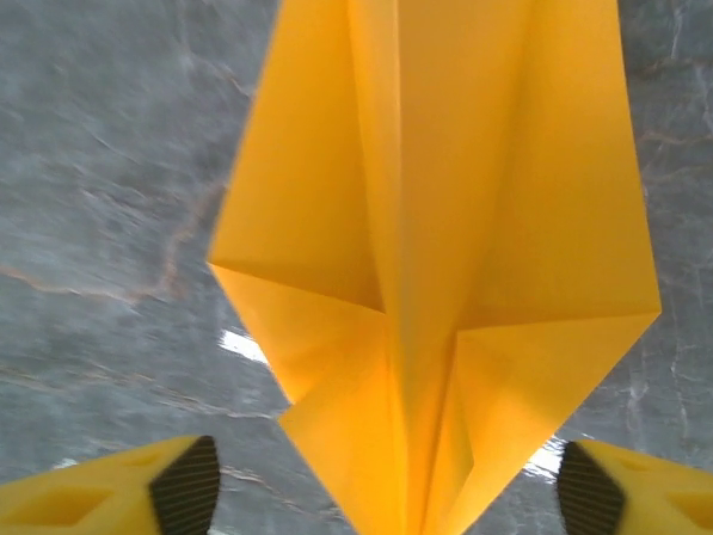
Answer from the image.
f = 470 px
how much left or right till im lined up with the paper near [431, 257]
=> Right by 0.011m.
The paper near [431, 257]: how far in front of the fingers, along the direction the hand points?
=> About 0.037m.
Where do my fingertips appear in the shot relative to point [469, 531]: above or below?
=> Above.
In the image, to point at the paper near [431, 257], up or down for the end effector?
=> Up.
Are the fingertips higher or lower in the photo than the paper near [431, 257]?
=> Lower.
